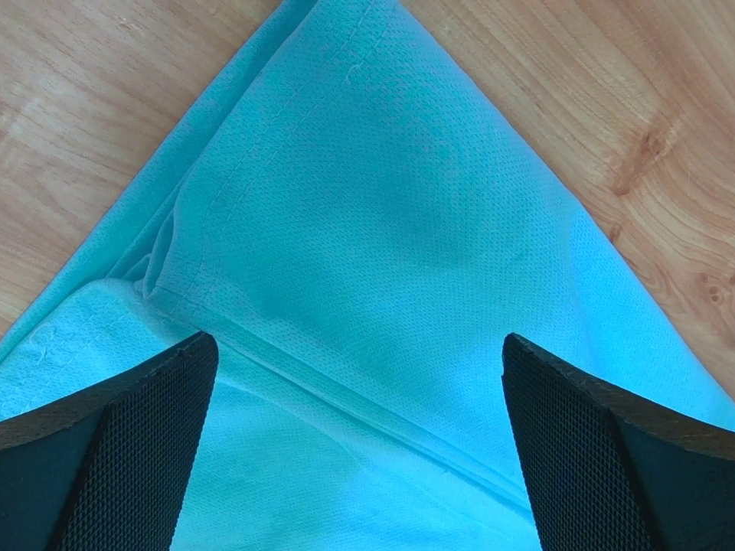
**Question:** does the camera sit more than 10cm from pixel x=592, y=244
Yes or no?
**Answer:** yes

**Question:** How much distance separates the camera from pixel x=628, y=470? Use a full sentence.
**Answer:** In camera coordinates, pixel x=628, y=470 has a depth of 7.9cm.

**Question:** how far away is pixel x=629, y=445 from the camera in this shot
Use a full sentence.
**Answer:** From the viewpoint of this photo, pixel x=629, y=445 is 7.9cm away.

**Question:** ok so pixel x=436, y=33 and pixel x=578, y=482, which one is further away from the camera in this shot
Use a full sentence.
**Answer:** Between pixel x=436, y=33 and pixel x=578, y=482, the one lying at greater depth is pixel x=436, y=33.

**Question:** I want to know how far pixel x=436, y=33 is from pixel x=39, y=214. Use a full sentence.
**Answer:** The straight-line distance between pixel x=436, y=33 and pixel x=39, y=214 is 12.8cm.

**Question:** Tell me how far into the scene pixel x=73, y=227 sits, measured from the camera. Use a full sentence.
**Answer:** The estimated depth of pixel x=73, y=227 from the camera is 14.6cm.

